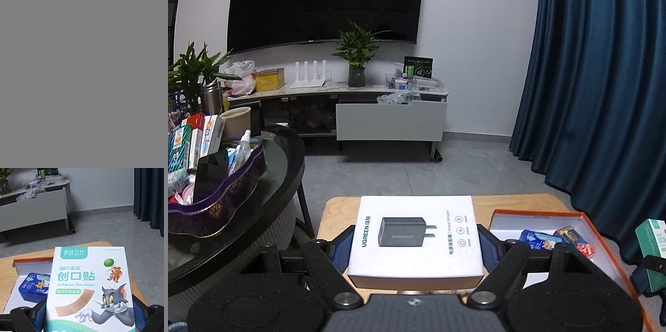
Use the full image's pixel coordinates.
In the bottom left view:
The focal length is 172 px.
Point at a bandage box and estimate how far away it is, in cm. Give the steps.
Position in the image: (91, 294)
Edge pixels: (47, 297), (131, 297)
Span in the image = 131 - 47 = 84 px
Real span ≈ 6.1 cm
Depth = focal length · real span / span in the image = 172 · 6.1 / 84 = 12.5 cm
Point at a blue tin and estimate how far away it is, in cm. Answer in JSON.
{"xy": [35, 285], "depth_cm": 32.7}
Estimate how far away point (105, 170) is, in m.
1.568
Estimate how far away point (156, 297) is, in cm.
80.7
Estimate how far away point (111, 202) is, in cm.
178.8
